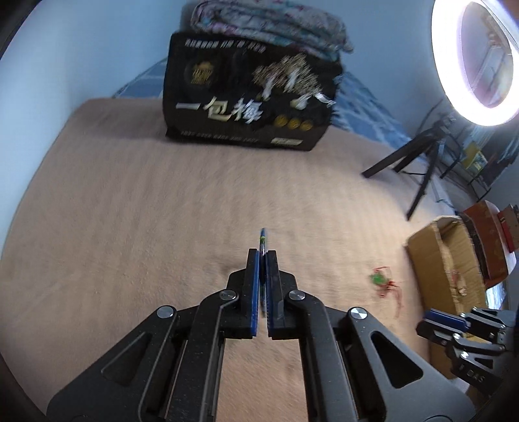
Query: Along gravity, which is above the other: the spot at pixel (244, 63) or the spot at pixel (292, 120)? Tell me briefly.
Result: It's the spot at pixel (244, 63).
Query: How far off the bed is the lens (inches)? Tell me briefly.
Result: The camera is at 7.2 inches.
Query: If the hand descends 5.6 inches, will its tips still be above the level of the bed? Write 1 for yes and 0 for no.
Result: 0
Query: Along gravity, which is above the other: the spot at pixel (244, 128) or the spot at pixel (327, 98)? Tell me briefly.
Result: It's the spot at pixel (327, 98).
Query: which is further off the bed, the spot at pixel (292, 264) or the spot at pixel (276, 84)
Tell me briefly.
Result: It's the spot at pixel (276, 84).
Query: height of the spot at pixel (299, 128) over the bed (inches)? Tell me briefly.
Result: Its height is 1.7 inches.
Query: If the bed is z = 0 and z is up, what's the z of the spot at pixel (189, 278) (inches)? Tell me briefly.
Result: Its height is 0.0 inches.
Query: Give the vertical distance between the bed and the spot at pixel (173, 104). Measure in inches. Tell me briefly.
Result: Its height is 2.4 inches.
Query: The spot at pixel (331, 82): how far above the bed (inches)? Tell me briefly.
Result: Its height is 4.8 inches.
